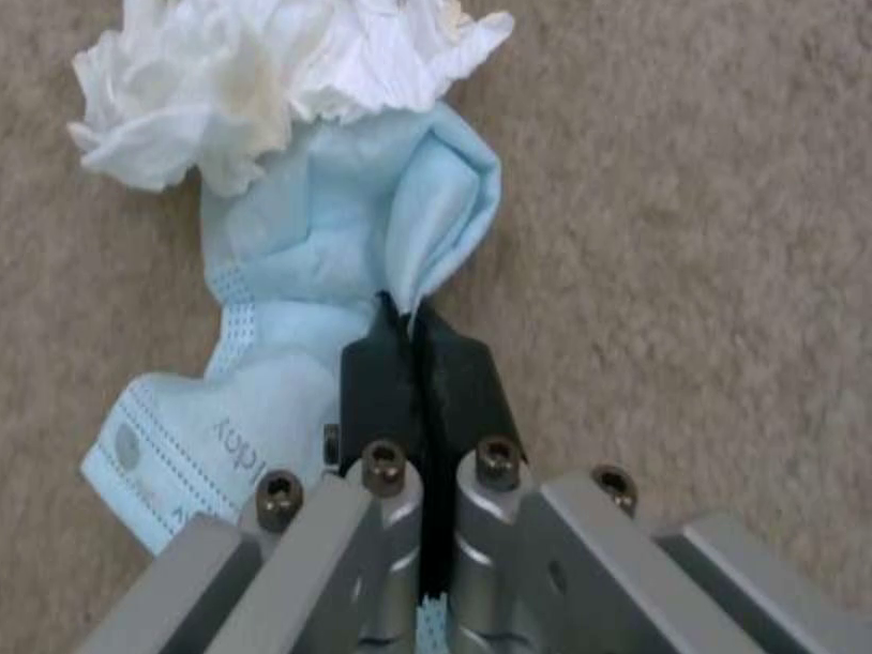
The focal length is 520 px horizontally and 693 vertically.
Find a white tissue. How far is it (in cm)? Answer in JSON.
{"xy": [245, 39], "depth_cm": 11.8}
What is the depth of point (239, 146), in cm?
12.0
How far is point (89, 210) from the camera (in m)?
0.142
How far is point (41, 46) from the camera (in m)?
0.155
